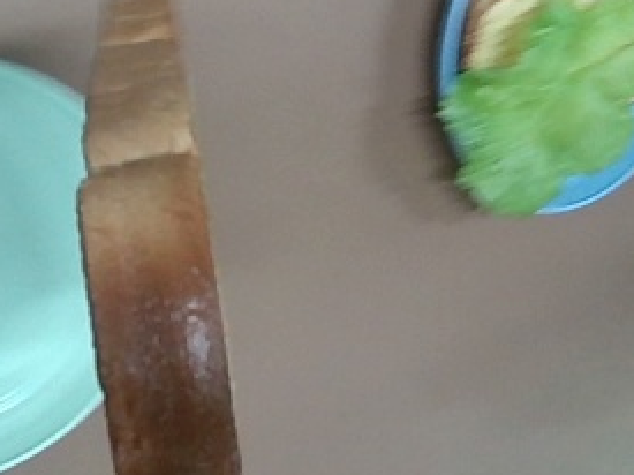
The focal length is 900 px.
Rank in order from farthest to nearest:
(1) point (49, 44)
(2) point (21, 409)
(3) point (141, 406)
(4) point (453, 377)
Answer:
1. (4) point (453, 377)
2. (2) point (21, 409)
3. (1) point (49, 44)
4. (3) point (141, 406)

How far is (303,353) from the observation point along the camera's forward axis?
1.704 feet

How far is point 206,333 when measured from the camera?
0.129 m

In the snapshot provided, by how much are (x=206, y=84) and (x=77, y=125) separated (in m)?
0.072

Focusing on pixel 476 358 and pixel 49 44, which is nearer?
pixel 49 44

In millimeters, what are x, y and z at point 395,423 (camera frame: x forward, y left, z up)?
(576, -48, -117)

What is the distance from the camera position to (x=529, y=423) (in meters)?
0.643

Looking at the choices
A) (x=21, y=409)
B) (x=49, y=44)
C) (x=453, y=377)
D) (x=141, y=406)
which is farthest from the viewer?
(x=453, y=377)

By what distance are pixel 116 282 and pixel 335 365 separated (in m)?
0.415

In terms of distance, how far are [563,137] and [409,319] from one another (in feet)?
0.462

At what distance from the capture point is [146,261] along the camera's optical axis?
12.7 cm

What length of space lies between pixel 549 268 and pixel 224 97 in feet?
0.886

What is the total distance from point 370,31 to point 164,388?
1.214 feet

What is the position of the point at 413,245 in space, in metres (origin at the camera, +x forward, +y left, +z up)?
(0.534, -0.056, -0.004)

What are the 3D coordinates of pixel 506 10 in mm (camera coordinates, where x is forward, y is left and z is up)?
(478, -99, 120)

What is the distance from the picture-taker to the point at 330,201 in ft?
1.619

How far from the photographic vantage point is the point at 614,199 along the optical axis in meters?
0.611

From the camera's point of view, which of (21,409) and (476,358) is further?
(476,358)

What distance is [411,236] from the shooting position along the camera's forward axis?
20.91 inches

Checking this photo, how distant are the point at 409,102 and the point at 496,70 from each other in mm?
50

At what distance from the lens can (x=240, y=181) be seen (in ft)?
1.509

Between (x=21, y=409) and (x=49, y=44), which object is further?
(x=21, y=409)

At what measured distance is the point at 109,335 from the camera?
12.7 centimetres
